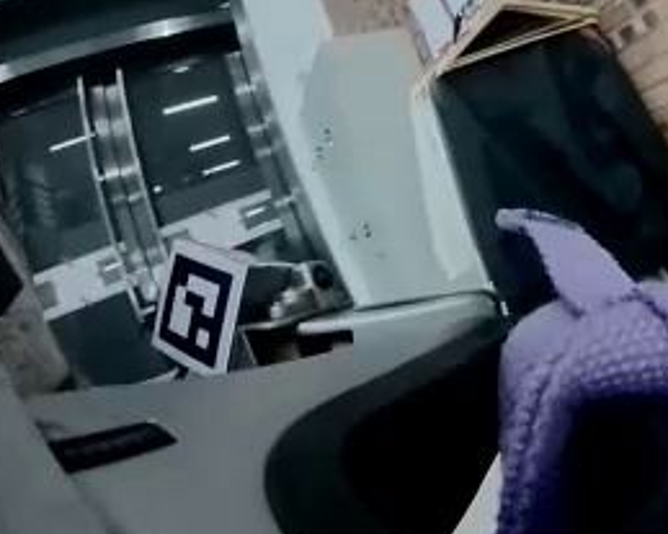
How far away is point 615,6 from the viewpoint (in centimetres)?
61.8

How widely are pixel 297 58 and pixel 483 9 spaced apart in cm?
204.8

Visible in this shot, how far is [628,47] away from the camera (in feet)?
2.122

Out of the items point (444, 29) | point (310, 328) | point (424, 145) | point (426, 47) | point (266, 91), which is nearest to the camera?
point (310, 328)

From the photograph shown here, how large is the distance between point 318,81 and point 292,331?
1.688 meters

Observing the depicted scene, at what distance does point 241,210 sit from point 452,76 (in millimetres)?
2027

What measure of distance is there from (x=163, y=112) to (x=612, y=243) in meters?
2.704

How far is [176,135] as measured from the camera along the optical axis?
259.6 cm

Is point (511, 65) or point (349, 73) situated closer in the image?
point (511, 65)

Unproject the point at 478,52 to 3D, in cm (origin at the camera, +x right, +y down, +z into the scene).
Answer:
(31.1, -49.3, 77.9)

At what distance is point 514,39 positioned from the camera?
0.752 metres

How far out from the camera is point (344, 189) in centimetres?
195.2

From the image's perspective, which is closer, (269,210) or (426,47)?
(426,47)

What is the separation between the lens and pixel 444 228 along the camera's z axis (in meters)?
0.980

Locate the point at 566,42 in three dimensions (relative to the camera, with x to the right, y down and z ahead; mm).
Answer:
(535, -529, 715)

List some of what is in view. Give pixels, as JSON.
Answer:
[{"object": "backpack strap", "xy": [584, 346]}]

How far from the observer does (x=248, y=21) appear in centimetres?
248.9

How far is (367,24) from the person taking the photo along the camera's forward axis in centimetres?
197.1
